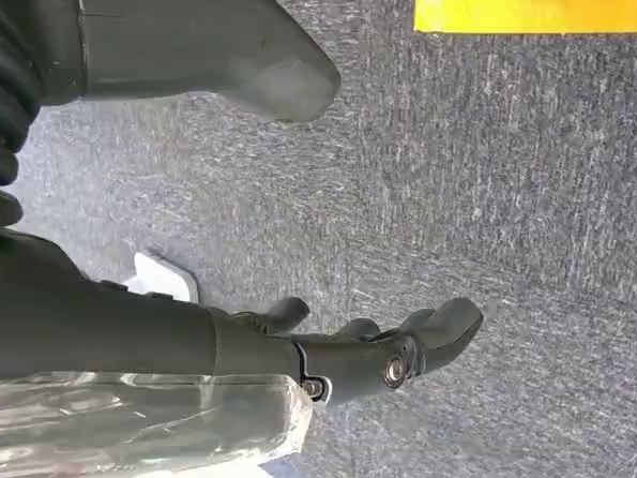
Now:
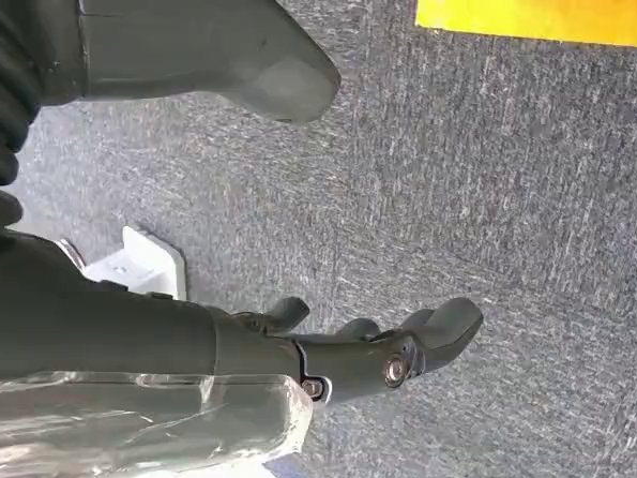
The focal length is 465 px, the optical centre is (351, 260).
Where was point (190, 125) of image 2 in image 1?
[196, 148]
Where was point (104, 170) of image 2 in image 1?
[113, 199]
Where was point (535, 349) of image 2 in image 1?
[560, 349]
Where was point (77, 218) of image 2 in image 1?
[89, 248]
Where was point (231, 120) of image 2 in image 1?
[237, 139]
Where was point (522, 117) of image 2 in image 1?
[529, 113]
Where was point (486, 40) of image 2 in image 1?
[487, 39]
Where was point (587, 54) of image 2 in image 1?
[591, 44]
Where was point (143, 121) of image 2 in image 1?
[150, 148]
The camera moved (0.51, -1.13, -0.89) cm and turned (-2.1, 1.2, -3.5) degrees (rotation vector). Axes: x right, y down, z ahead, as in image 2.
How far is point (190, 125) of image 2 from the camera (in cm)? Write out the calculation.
In image 1: (196, 148)
Lens distortion: small
Corrected for the turn = (196, 148) rotated by (2.1, -1.2, 3.5) degrees = (191, 119)
Shift in y = 119 − 125 = -6 px, too small to triangulate
Estimated depth ≈ 103.0 cm
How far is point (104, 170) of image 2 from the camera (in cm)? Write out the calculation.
In image 1: (113, 199)
Lens distortion: small
Corrected for the turn = (113, 199) rotated by (2.1, -1.2, 3.5) degrees = (104, 166)
Shift in y = 166 − 170 = -4 px, too small to triangulate
Estimated depth ≈ 136.4 cm
